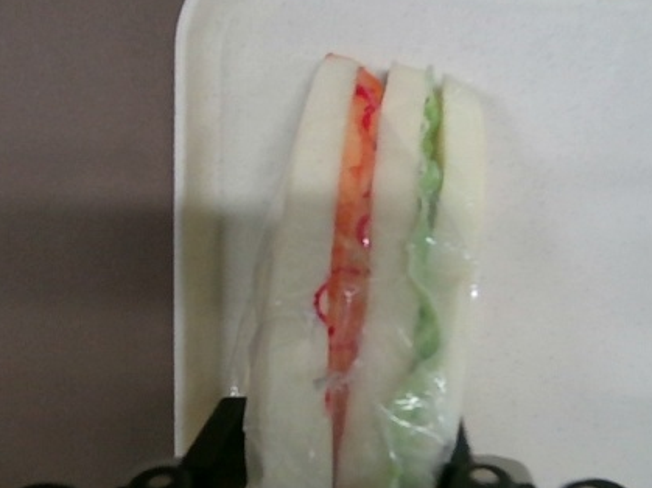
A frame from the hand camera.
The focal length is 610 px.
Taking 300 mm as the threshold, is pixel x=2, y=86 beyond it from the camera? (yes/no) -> no
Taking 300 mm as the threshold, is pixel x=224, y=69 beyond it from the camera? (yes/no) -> no
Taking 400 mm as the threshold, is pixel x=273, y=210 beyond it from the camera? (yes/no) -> no
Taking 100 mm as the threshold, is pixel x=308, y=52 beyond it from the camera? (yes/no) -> yes
